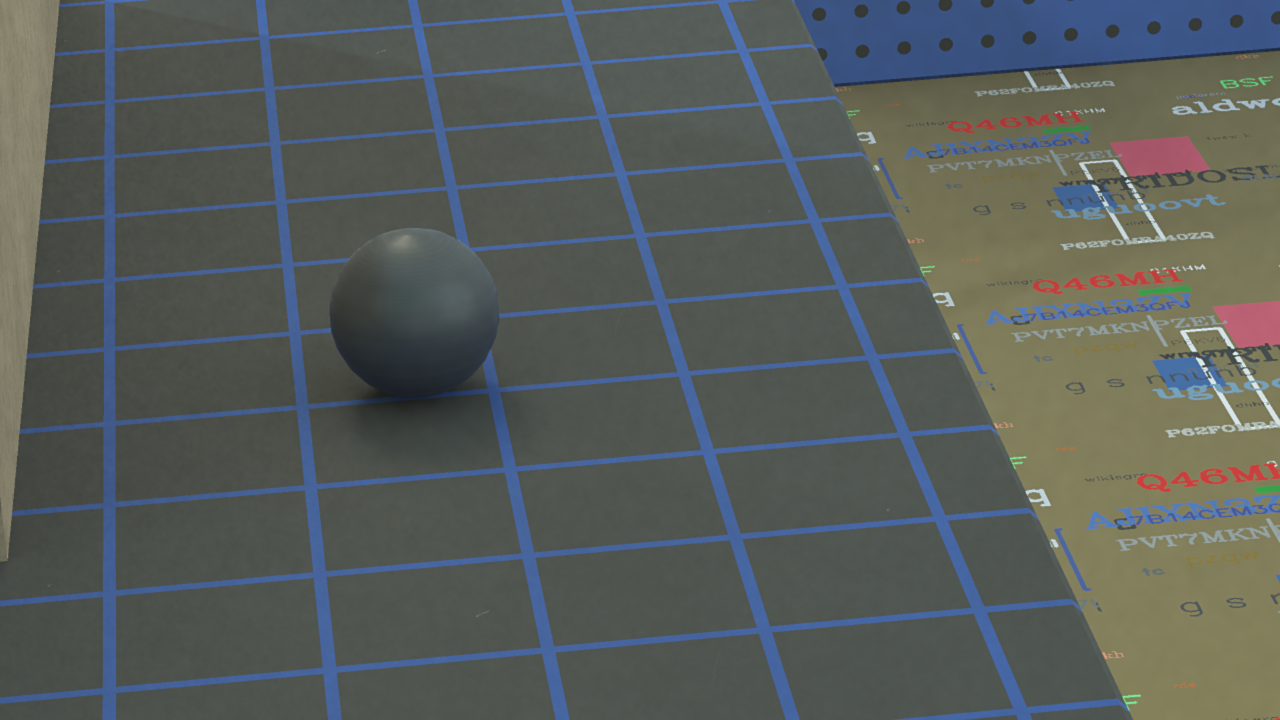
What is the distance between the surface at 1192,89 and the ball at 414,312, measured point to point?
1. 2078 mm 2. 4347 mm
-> 1
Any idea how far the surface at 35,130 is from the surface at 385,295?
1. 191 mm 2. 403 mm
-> 1
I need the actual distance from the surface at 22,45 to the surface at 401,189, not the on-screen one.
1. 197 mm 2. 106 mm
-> 2
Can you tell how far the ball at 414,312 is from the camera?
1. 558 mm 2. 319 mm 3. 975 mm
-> 3
